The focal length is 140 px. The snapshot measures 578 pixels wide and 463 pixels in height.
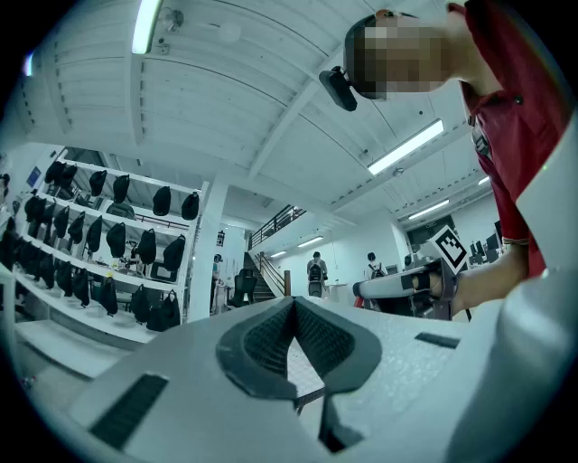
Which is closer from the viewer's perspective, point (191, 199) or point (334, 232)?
point (191, 199)

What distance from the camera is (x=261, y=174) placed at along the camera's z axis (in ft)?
7.645

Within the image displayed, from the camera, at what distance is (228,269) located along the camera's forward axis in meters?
3.704

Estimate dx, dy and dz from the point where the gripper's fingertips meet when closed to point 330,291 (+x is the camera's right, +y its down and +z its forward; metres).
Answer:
(1.233, 1.807, 3.746)

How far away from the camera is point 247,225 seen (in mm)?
5774

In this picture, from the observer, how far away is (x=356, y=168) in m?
2.208

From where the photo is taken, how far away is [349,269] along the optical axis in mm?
3744

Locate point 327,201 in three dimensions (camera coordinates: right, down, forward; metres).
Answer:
(0.884, -0.699, 3.139)

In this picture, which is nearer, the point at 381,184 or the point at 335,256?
the point at 381,184

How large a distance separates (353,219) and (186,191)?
12.967ft

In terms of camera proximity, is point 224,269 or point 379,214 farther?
point 224,269

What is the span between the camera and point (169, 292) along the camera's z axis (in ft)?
2.518

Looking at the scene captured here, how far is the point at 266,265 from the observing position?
4759 millimetres

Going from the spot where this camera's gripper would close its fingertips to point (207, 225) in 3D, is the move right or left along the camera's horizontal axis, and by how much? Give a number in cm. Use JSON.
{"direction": "left", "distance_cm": 103.2}

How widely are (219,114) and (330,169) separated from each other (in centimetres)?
191.2

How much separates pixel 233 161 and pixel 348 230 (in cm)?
361.9

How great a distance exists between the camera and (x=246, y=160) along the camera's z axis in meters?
2.046

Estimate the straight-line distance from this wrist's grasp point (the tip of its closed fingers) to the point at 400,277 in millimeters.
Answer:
146

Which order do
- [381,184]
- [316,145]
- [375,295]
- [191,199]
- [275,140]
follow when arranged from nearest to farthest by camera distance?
[375,295] < [191,199] < [275,140] < [316,145] < [381,184]

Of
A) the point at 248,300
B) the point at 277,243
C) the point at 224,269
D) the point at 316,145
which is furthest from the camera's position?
the point at 277,243

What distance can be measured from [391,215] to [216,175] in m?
4.442

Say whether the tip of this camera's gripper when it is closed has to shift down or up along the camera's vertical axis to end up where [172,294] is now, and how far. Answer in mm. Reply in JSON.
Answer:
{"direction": "down", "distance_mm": 408}

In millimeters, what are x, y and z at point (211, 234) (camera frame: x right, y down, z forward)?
(-971, 51, 1555)

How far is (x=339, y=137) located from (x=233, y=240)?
3817 mm

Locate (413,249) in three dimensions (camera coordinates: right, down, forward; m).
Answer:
(4.759, 0.720, 4.206)

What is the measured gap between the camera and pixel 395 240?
2.911 metres

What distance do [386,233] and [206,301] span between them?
397.2cm
